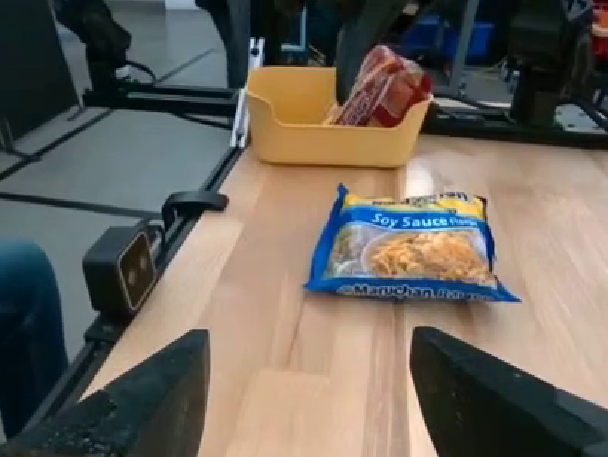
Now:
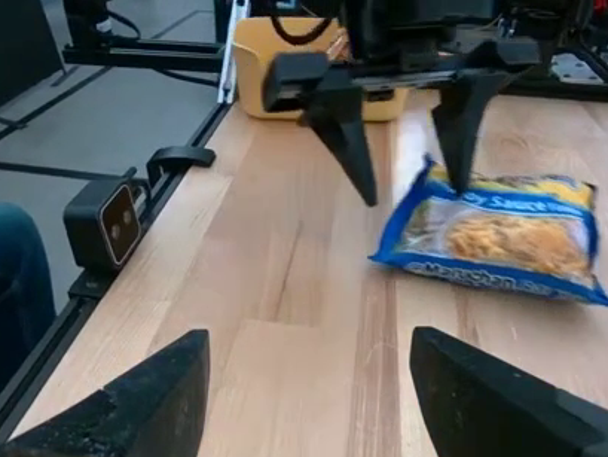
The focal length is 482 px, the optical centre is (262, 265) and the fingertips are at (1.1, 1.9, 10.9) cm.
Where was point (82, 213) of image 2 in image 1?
[101, 260]
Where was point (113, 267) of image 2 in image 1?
[129, 312]
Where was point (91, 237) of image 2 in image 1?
[108, 283]
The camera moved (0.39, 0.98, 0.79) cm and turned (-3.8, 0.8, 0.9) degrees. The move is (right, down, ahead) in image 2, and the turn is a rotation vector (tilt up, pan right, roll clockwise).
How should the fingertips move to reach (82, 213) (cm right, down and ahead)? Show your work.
Same point in image 1: (101, 260)
Lens distortion: small
Without the rotation = (101, 260) rotated by (3.8, -0.8, -0.9) degrees = (93, 230)
Disparity in y = 230 - 213 = 17 px
Pixels from centre = 230 - 265 = -35 px
Depth = (focal length * move down - pixels from centre * move ahead) / disparity = (482 * 0.98 - (-35) * 0.79) / 17 = (472.36 - (-27.65)) / 17 = 500.01 / 17 = 29.4 cm
Right of the camera = (x - centre x) * depth / focal length = (82 - 262) * 29.4 / 482 = -11.0 cm
Down from the camera = (y - centre y) * depth / focal length = (213 - 265) * 29.4 / 482 = -3.2 cm
From the fingertips = (right, down, depth) - fingertips = (-11.0, -3.2, 29.4) - (1.1, 1.9, 10.9) = (-12.1, -5.1, 18.5) cm
Between the fingers? no
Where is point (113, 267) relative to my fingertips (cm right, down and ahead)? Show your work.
Same point in image 1: (129, 312)
Lens distortion: small
Without the rotation = (129, 312) rotated by (3.8, -0.8, -0.9) degrees = (123, 282)
Disparity in y = 282 - 267 = 15 px
Pixels from centre = 282 - 265 = 17 px
Depth = (focal length * move down - pixels from centre * move ahead) / disparity = (482 * 0.98 - 17 * 0.79) / 15 = (472.36 - 13.43) / 15 = 458.93 / 15 = 30.6 cm
Right of the camera = (x - centre x) * depth / focal length = (113 - 262) * 30.6 / 482 = -9.5 cm
Down from the camera = (y - centre y) * depth / focal length = (267 - 265) * 30.6 / 482 = 0.1 cm
From the fingertips = (right, down, depth) - fingertips = (-9.5, 0.1, 30.6) - (1.1, 1.9, 10.9) = (-10.6, -1.8, 19.7) cm
Between the fingers? no
